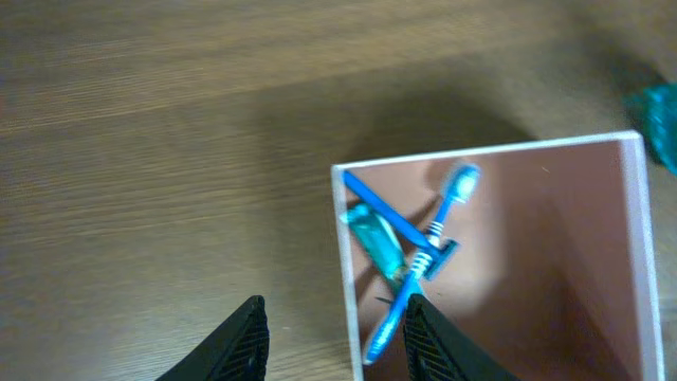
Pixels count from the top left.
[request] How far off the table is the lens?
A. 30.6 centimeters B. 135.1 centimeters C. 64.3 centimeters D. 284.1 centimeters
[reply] A.
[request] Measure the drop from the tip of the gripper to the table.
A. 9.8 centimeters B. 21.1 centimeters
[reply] B.
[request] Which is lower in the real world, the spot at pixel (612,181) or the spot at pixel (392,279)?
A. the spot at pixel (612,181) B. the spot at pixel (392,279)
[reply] B.
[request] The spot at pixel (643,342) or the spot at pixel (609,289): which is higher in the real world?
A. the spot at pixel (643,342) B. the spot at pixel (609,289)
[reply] A.
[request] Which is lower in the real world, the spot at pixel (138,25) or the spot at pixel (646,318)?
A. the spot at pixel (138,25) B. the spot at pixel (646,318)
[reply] A.
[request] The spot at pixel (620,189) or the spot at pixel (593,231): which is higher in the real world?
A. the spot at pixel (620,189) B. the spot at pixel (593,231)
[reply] A.
